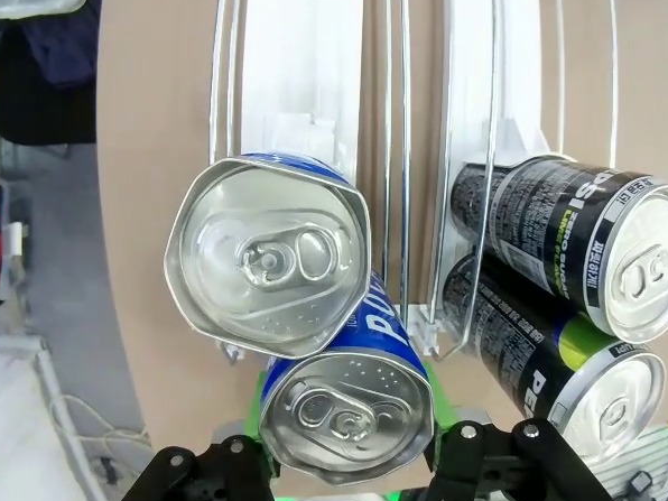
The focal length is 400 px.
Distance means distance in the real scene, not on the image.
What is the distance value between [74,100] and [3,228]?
627 mm

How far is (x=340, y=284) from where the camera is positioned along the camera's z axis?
109 millimetres

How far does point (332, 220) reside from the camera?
108 mm

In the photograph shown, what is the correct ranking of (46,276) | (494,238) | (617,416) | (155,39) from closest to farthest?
(617,416), (494,238), (155,39), (46,276)

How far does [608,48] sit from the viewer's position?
22.2 centimetres

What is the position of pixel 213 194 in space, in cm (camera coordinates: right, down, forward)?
(-3.3, -1.6, 10.7)

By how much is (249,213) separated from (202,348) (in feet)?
0.582

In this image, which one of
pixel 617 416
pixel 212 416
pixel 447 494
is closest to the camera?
pixel 447 494

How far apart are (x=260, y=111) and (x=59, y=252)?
1251 mm

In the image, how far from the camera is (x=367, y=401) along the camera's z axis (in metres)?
0.114

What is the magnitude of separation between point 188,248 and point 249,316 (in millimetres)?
25

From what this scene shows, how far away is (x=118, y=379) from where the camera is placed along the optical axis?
1.237 meters

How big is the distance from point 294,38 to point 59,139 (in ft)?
2.311

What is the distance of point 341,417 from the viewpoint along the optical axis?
113 mm

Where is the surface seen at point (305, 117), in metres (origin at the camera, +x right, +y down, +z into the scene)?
(-0.016, -0.075, 0.218)

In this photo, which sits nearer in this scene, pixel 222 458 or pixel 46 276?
pixel 222 458

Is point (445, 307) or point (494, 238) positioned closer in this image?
point (494, 238)

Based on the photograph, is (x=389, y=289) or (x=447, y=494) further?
(x=389, y=289)

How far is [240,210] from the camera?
107 millimetres

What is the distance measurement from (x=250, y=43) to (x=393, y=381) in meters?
0.192

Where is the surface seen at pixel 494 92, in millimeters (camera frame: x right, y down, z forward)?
(96, -96, 218)

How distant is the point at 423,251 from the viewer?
0.246m

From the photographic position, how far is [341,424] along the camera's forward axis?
4.48 inches
